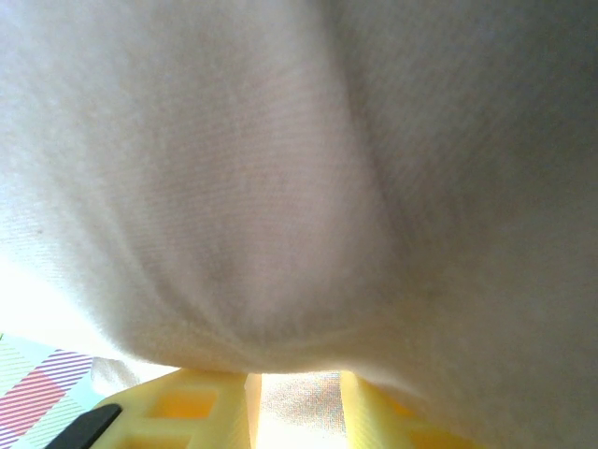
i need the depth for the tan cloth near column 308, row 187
Approximately 2.4 inches.
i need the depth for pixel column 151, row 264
Approximately 2.7 inches.
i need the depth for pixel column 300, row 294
Approximately 2.6 inches.
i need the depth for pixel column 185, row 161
Approximately 2.5 inches.
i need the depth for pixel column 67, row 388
Approximately 26.4 inches.
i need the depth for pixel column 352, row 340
Approximately 2.7 inches.
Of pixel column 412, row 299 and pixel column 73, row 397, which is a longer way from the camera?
Pixel column 73, row 397.
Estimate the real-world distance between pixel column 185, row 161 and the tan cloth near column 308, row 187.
Approximately 0.9 inches.
